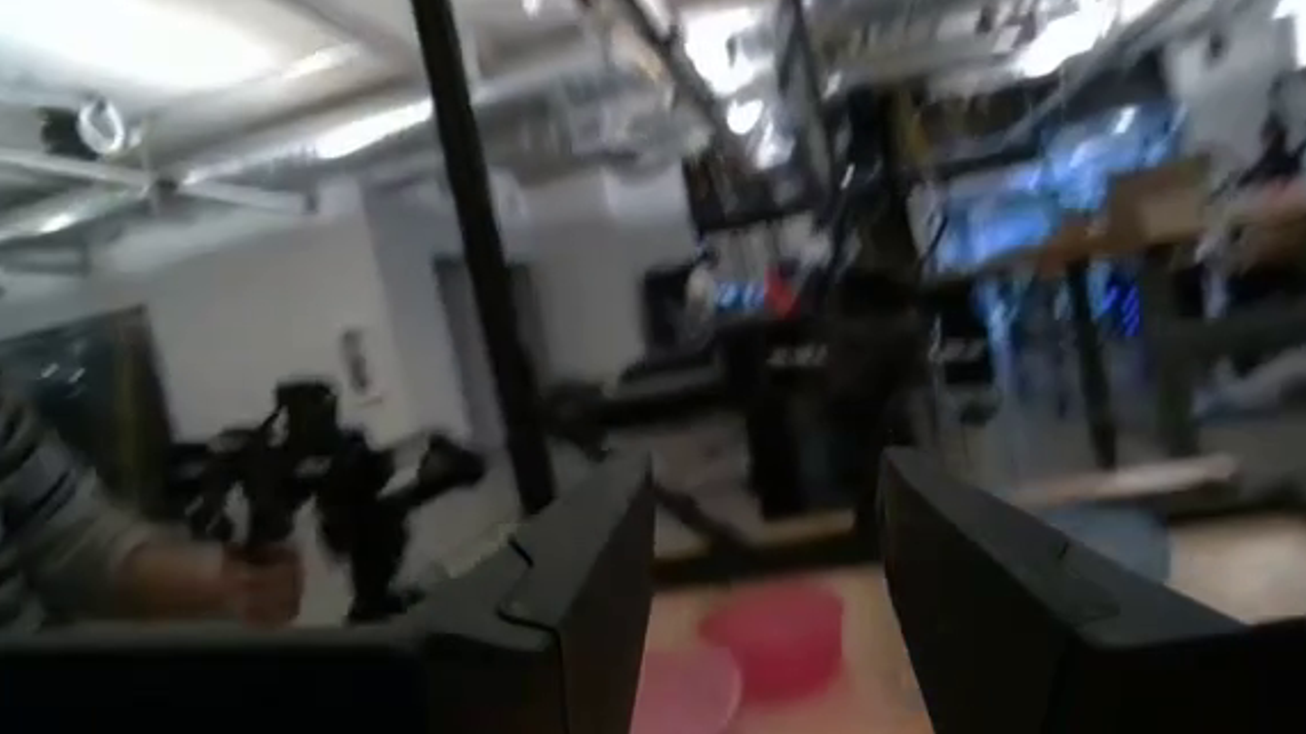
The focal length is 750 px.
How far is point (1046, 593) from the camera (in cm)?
6.3
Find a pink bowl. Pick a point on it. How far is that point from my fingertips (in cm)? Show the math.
Where the fingertips would meet: pixel (760, 481), depth ~ 10.9 cm
Pink bowl: pixel (781, 623), depth ~ 61.9 cm
Forward = object depth - fingertip depth = 61.9 - 10.9 = 51.0 cm
Right of the fingertips ~ 6.7 cm
Down from the fingertips ~ 20.6 cm
Straight-line distance = sqrt(forward**2 + right**2 + down**2) = sqrt(51.0**2 + 6.7**2 + 20.6**2) = 55.4 cm
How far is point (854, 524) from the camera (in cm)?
83.4
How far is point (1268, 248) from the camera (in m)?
2.544
